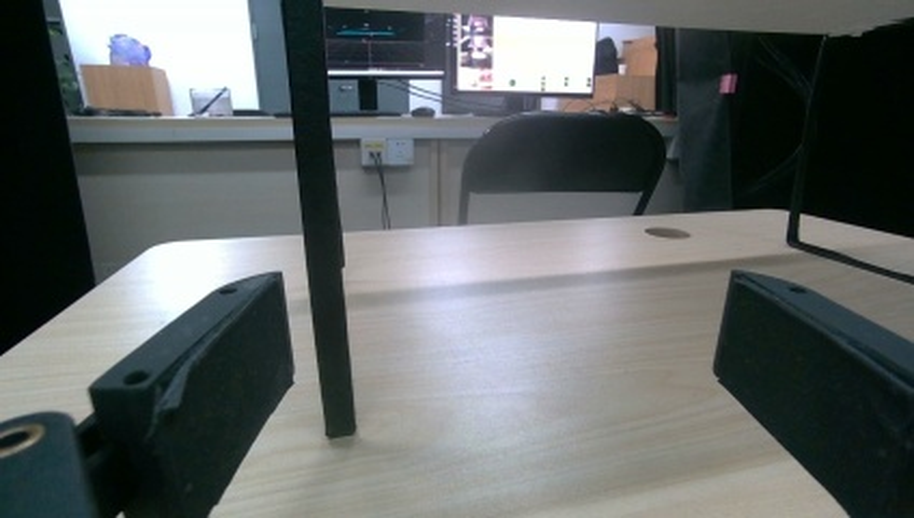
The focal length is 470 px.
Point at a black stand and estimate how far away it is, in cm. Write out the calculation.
Position in the image: (324, 216)
Opposite edges: (303, 220), (340, 216)
Size in pixels = sqrt((340 - 303)^2 + (220 - 216)^2) = 37 px
Physical size: about 1.3 cm
Depth = focal length * physical size / size in pixels = 470 * 1.3 / 37 = 16.5 cm
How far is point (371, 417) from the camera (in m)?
0.22
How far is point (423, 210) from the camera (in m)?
1.60
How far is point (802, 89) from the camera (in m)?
1.34
